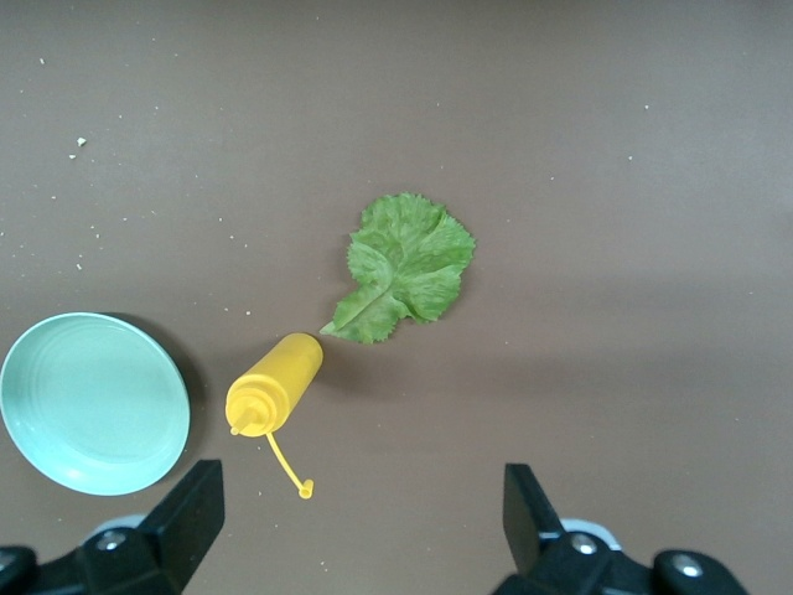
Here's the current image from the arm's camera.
For a loop over y counting up from 0 in top-left-origin pixel coordinates, which is reached first, the yellow squeeze bottle seen at (263, 397) or the green lettuce leaf? the green lettuce leaf
If the mint-green plate seen at (94, 405) were slid straight up to the top edge of the photo, would it still be in the right half? no
Using column numbers that increase to the right, is the column of the green lettuce leaf the bigger number compared with the yellow squeeze bottle seen at (263, 397)? yes
A person faces the camera. To push the green lettuce leaf toward the yellow squeeze bottle seen at (263, 397), which way should they slide it, their left or right? right
Ranking the objects by how close they appear to the image's bottom edge, closest first, does the yellow squeeze bottle seen at (263, 397) rank above the green lettuce leaf? yes
